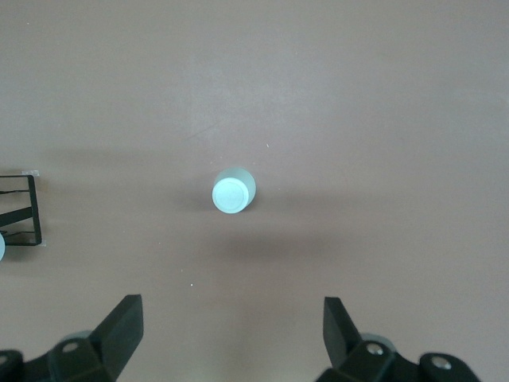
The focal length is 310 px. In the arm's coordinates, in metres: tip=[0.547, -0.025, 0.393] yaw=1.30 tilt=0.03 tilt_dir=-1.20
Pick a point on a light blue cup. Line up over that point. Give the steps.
Light blue cup: pixel (234, 190)
Where the gripper would land: (253, 198)
Gap right in the image ≈ -0.028 m
Gap up in the image ≈ 0.021 m
Image right, in the arm's axes = (cos(yaw), sin(yaw)) = (cos(1.30), sin(1.30)) = (0.267, 0.964)
Image up, in the arm's axes = (-sin(yaw), cos(yaw)) = (-0.964, 0.267)
Move = gap right × image right + gap up × image up = -0.028 × (0.267, 0.964) + 0.021 × (-0.964, 0.267) = (-0.028, -0.021) m
Target = tip + move = (0.547, -0.025) + (-0.028, -0.021) = (0.519, -0.046) m
Distance to move = √((-0.028)² + (-0.021)²) = 0.035 m
Lined up to begin with (within 0.02 m)? 0.035 ≥ 0.02, so no
